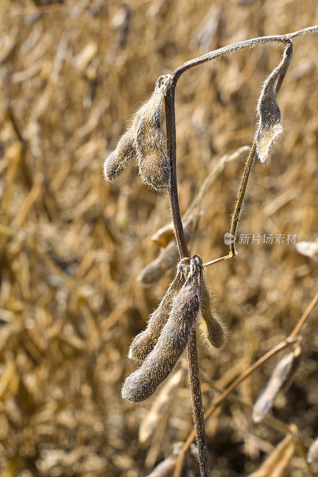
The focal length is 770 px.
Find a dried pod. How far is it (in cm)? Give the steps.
Pixel: (167, 342)
Opposite edges: (136, 400), (194, 262)
Span in the image = √((194 - 136)² + (400 - 262)²) = 150 px
Real span ≈ 4.8 cm
Depth = focal length × real span / span in the image = 770 × 4.8 / 150 = 24.6 cm
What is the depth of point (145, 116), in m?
0.248
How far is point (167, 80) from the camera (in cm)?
24.1
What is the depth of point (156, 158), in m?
0.244
